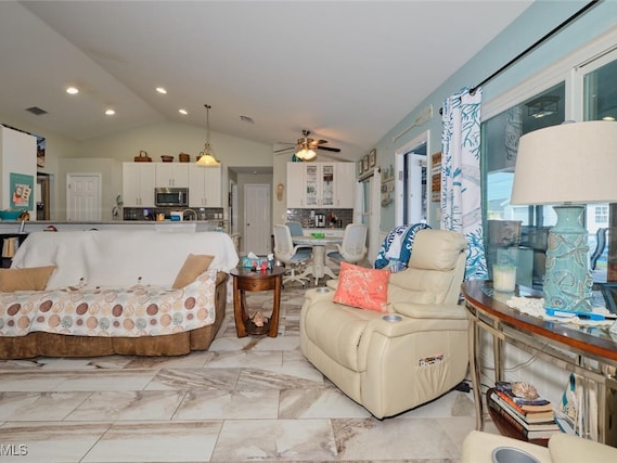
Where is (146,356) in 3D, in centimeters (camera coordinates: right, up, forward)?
(-130, -100, 266)

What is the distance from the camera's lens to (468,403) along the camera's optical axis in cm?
208

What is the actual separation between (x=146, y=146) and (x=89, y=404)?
7.21m

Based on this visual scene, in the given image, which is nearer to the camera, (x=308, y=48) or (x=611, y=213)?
(x=611, y=213)

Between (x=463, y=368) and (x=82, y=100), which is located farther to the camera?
(x=82, y=100)

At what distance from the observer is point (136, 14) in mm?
3331

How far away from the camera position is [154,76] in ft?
16.6

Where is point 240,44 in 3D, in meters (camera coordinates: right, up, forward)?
(-0.71, 1.94, 3.46)

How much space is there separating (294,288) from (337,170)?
3404mm

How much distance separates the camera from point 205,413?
1912 mm

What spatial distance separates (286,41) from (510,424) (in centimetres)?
332

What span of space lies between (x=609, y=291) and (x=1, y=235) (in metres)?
6.15

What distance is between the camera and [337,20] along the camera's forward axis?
265 centimetres

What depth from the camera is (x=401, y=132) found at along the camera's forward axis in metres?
4.46

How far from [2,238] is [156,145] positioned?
14.0ft

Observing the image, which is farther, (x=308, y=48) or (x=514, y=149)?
(x=308, y=48)

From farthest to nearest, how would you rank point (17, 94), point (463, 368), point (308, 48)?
point (17, 94) → point (308, 48) → point (463, 368)

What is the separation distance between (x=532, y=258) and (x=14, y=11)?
19.1 feet

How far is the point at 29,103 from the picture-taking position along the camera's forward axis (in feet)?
18.8

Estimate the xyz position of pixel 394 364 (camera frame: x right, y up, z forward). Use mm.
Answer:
(457, -714, 1804)

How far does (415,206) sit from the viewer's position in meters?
4.81

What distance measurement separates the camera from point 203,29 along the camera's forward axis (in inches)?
131

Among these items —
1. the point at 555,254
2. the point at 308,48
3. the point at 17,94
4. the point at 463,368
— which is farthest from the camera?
the point at 17,94
